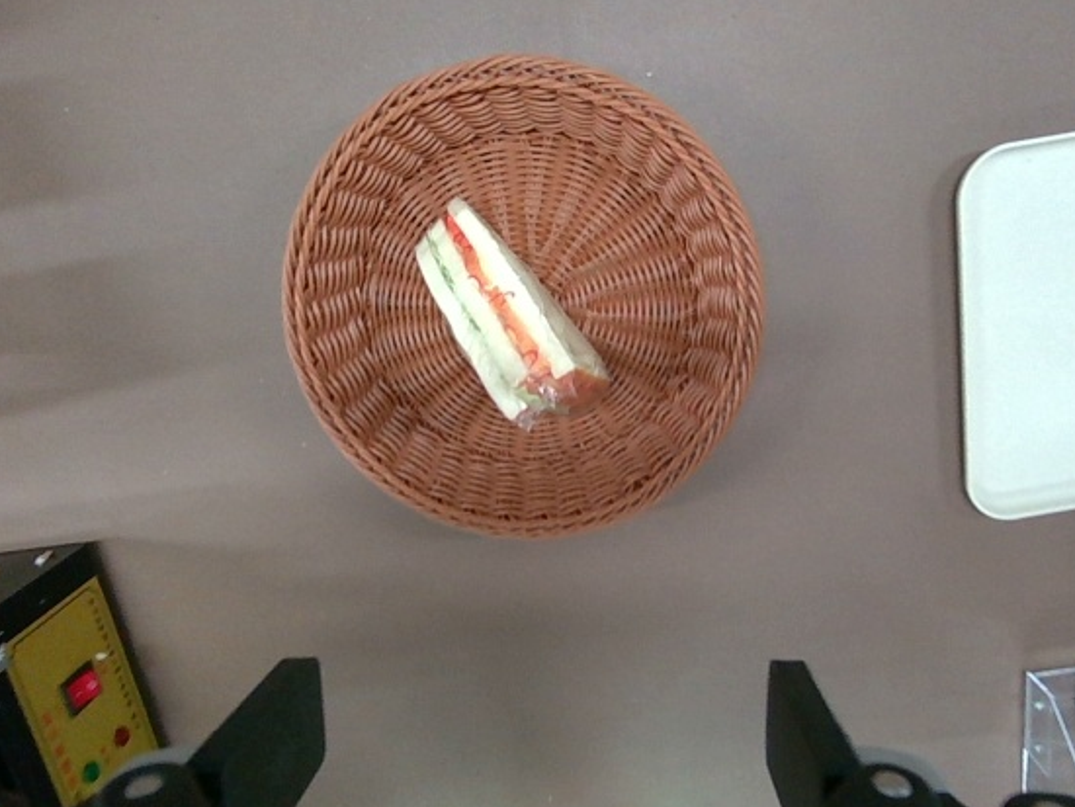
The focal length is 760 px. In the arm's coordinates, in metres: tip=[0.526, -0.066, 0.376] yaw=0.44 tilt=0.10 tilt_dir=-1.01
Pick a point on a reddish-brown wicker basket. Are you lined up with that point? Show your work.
Reddish-brown wicker basket: at (583, 169)
Where the gripper would land: (577, 391)
Error right in the image ≈ 0.006 m
Error up in the image ≈ 0.128 m
Image right, in the arm's axes = (cos(yaw), sin(yaw)) = (cos(0.44), sin(0.44)) = (0.905, 0.426)
Image up, in the arm's axes = (-sin(yaw), cos(yaw)) = (-0.426, 0.905)
Move = error right × image right + error up × image up = 0.006 × (0.905, 0.426) + 0.128 × (-0.426, 0.905) = (-0.049, 0.118) m
Goal = tip + move = (0.526, -0.066) + (-0.049, 0.118) = (0.477, 0.052) m
Length of the move = √((-0.049)² + 0.118²) = 0.128 m
Lined up (within 0.02 m)? 0.128 ≥ 0.02, so no
